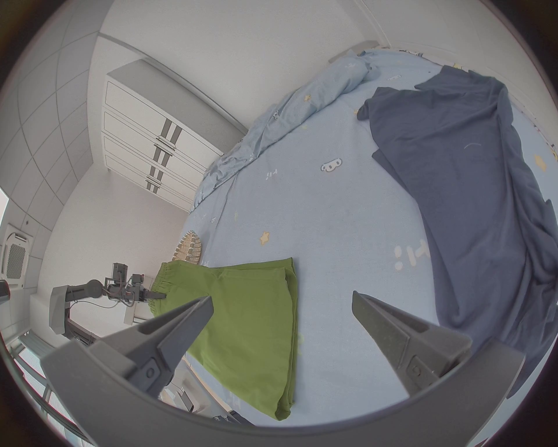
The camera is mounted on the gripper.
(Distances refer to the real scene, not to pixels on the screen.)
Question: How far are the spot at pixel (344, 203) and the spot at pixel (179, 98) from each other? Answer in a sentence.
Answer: The straight-line distance between the spot at pixel (344, 203) and the spot at pixel (179, 98) is 1809 millimeters.

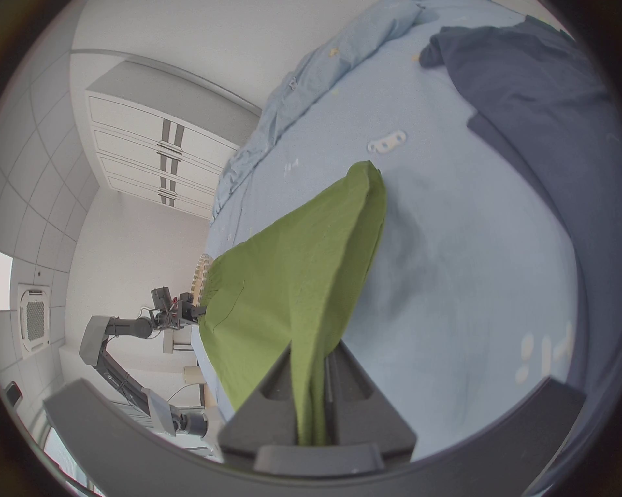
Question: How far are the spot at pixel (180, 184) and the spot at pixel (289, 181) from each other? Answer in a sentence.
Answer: The straight-line distance between the spot at pixel (180, 184) and the spot at pixel (289, 181) is 1923 millimeters.

